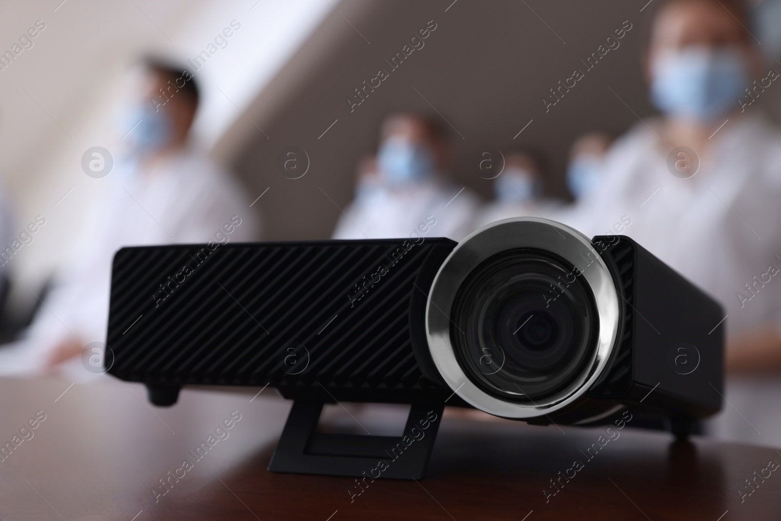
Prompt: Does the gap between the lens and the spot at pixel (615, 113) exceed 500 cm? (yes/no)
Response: no

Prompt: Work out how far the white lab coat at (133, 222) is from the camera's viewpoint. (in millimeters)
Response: Estimated at 1616 mm.

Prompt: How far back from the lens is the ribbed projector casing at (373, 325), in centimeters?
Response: I'd estimate 45.8 cm.

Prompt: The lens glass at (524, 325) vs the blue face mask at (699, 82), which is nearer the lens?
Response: It looks like the lens glass is nearer.

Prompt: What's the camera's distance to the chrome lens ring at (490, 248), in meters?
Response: About 0.436 m.

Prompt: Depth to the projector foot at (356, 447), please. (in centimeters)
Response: Looks like 47.2 cm.

